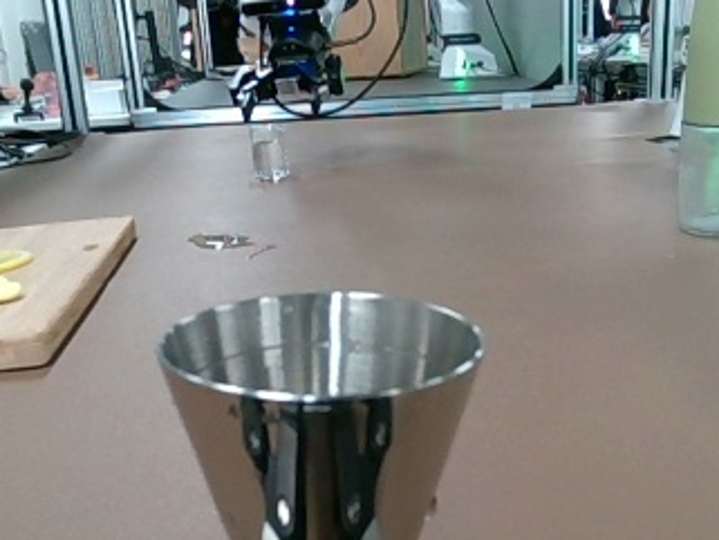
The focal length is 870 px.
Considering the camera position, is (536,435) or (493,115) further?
(493,115)

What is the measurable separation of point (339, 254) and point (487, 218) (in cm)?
16.5

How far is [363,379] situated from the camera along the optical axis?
0.141 m

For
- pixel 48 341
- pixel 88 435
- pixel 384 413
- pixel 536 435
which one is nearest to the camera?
pixel 384 413

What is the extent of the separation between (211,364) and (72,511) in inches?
7.99

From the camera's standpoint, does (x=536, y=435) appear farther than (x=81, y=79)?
No

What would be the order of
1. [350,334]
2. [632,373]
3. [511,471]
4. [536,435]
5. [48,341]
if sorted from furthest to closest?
1. [48,341]
2. [632,373]
3. [536,435]
4. [511,471]
5. [350,334]

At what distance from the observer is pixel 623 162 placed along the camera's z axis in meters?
1.042

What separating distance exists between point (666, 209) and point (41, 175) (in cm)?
86.0

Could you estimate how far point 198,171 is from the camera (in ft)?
3.832

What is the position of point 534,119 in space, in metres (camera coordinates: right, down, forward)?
(0.316, -0.269, 1.580)

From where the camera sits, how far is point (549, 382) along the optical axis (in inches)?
15.64

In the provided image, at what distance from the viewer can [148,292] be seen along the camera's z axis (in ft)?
1.951

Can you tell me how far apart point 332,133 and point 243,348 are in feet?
4.745

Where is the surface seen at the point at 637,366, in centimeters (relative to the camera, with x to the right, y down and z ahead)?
(13.3, 4.6, 40.9)

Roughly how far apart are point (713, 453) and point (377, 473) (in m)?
0.252

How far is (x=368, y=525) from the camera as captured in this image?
0.113 meters

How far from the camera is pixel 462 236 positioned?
27.63 inches

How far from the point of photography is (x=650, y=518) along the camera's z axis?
27.9cm

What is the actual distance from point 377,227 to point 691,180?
259 mm

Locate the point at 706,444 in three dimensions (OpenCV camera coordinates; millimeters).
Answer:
(134, 68, 327)

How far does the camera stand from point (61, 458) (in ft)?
1.152

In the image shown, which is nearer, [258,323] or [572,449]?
[258,323]
